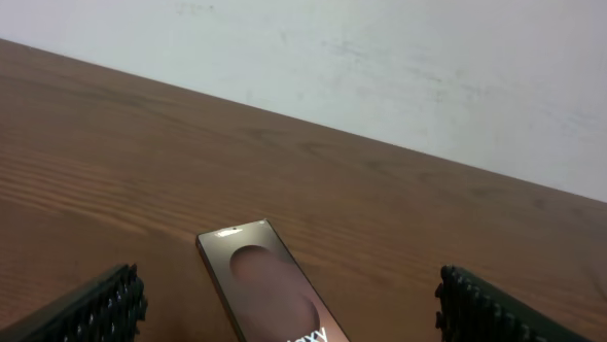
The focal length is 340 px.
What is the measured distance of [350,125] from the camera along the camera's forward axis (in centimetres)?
62.4

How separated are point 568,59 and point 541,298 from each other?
42.2cm

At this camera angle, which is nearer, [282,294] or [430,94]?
[282,294]

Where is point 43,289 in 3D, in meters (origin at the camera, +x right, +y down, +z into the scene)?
(-0.185, 0.085, 0.233)

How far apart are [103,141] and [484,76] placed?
60.0 centimetres

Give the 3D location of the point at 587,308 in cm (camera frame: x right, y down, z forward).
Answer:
(33.9, 16.4, 40.2)

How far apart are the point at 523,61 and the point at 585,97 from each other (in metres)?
0.15

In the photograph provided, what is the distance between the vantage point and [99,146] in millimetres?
382

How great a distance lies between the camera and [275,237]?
0.33 metres

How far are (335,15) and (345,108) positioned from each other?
157mm

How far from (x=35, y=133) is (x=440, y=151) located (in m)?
0.64

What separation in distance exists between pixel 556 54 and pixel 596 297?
15.28 inches

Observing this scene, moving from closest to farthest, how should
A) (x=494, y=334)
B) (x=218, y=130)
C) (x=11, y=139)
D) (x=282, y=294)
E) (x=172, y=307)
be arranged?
(x=494, y=334) → (x=172, y=307) → (x=282, y=294) → (x=11, y=139) → (x=218, y=130)

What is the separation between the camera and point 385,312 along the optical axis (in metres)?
0.31

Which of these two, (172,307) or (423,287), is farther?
(423,287)

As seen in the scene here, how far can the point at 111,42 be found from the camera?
0.54 m

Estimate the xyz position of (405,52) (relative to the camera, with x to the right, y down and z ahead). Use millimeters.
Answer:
(171, -199, 557)

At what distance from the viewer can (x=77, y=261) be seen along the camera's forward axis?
25.9 centimetres

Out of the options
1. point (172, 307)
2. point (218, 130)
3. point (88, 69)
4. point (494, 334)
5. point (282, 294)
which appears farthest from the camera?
point (88, 69)

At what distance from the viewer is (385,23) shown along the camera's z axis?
1.750 ft

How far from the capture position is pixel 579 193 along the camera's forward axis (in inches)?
28.61

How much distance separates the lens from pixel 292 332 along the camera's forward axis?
256 mm

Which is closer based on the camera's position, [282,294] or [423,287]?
[282,294]
